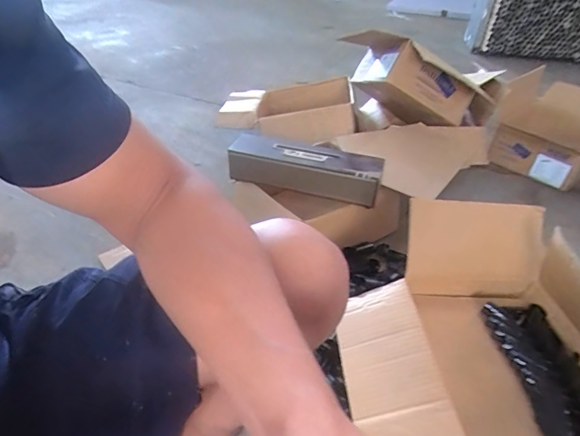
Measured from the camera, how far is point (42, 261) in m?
1.02

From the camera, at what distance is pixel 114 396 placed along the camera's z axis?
1.210ft

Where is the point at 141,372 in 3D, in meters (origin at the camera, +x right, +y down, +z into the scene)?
(-0.132, 0.137, 0.364)

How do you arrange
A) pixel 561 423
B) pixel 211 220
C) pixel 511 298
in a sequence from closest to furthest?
pixel 211 220
pixel 561 423
pixel 511 298

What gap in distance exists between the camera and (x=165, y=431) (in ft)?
1.22

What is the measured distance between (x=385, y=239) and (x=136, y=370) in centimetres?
75.7

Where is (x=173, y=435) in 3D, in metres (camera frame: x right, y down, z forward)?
(-0.106, 0.198, 0.375)

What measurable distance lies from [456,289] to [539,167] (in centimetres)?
87.1

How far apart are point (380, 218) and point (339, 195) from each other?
0.11m

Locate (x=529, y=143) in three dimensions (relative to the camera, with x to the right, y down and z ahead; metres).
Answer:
(0.800, -0.248, 1.371)

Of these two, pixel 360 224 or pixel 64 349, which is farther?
pixel 360 224

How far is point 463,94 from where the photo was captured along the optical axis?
1.41m

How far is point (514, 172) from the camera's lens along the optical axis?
1.47m

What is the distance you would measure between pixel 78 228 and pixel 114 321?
821 millimetres

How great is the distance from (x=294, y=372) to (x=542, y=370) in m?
0.60

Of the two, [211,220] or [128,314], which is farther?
[128,314]

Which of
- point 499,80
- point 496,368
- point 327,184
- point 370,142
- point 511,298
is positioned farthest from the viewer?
point 499,80

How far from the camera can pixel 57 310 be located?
1.316 ft

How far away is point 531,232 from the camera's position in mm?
765

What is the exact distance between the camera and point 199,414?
45.1 cm

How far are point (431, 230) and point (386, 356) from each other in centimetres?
23.9

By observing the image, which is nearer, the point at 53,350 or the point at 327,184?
the point at 53,350

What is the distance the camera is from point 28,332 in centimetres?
40.0
